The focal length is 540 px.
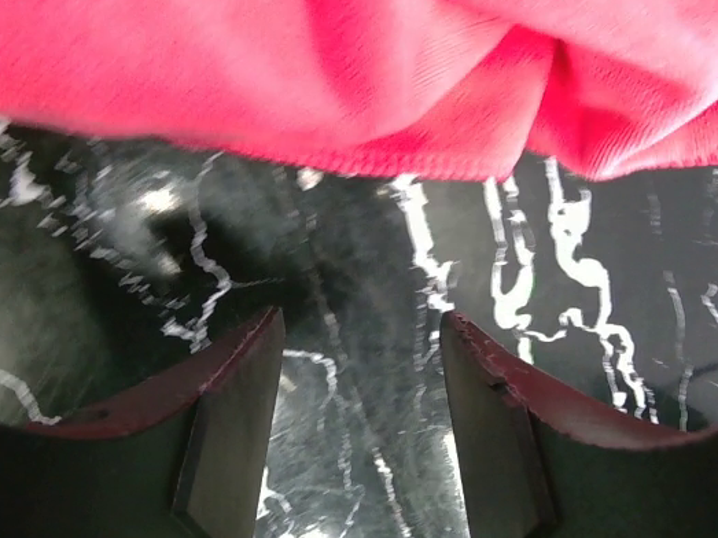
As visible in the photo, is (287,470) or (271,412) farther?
(287,470)

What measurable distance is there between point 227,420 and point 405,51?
84 mm

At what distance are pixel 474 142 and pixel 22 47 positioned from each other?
109 mm

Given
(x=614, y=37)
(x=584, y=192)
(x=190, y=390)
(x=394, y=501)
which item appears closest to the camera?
(x=190, y=390)

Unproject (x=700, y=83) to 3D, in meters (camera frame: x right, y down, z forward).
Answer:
(0.082, -0.045, 0.125)

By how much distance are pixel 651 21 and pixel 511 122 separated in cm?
4.2

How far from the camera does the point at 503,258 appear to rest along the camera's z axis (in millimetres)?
211

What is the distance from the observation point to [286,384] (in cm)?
17.5

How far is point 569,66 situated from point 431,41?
0.153 feet

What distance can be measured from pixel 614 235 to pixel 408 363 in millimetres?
119

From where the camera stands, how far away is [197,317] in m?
0.158

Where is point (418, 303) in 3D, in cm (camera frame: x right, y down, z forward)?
(2.1, 1.3, 19.5)

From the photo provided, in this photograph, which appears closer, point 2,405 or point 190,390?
point 190,390

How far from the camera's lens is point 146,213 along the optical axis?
0.147 metres

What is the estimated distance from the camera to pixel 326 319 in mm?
178

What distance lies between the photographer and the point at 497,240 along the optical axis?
208 millimetres

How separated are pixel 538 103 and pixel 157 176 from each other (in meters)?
0.109

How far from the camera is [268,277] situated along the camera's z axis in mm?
167

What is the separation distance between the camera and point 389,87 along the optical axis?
0.393ft

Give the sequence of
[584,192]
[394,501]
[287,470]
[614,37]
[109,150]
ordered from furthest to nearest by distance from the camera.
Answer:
[584,192] > [394,501] > [287,470] > [109,150] > [614,37]

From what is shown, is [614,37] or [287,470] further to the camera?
[287,470]

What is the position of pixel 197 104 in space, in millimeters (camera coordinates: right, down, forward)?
(-36, -36, 118)

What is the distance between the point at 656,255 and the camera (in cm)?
25.8
